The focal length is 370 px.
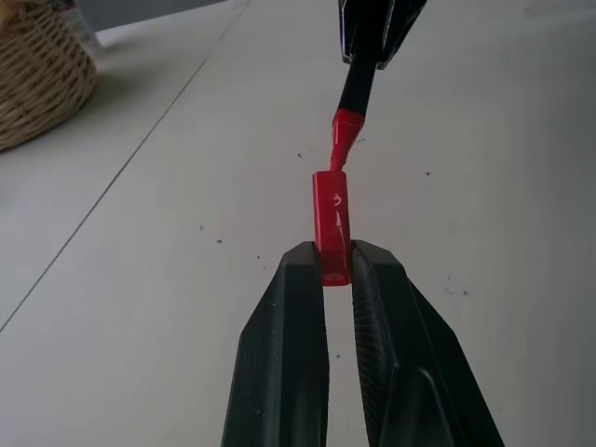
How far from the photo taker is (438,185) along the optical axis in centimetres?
19.9

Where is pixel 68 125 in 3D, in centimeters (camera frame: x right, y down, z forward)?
(-24.7, -10.9, 39.3)

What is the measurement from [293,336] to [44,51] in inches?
16.12

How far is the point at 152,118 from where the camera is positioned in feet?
1.163

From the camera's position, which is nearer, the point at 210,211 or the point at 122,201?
the point at 210,211

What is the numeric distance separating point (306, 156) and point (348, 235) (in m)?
0.152

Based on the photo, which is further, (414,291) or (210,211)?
(210,211)

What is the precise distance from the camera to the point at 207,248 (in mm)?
212

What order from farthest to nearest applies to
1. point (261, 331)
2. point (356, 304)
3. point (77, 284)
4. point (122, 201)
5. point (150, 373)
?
1. point (122, 201)
2. point (77, 284)
3. point (150, 373)
4. point (356, 304)
5. point (261, 331)

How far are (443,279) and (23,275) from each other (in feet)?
0.848

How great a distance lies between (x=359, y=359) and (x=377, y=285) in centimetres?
1.9

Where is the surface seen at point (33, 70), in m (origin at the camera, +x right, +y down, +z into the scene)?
(-0.247, -0.146, 0.341)

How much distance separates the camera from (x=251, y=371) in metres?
0.061

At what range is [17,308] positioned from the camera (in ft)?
0.724

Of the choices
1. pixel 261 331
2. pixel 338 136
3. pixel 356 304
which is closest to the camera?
pixel 261 331

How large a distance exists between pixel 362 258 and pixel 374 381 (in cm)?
2.8

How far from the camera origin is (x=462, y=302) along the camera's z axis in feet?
0.499

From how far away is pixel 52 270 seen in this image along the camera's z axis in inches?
9.34

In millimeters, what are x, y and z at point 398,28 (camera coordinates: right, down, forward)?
(37, -73, 134)

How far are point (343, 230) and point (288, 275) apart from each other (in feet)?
0.100

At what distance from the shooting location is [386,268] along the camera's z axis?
0.252 feet

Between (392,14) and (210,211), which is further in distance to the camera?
(210,211)

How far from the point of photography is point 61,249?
25.1 centimetres
